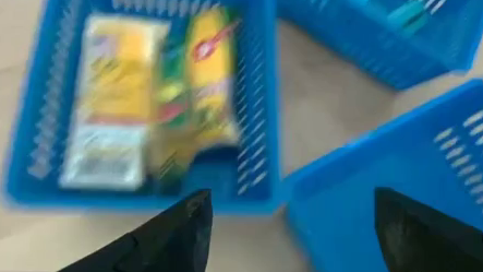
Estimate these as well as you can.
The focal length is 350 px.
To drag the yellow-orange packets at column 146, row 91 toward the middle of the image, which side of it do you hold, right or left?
Right
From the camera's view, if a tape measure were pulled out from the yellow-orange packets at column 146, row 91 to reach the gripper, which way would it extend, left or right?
Right
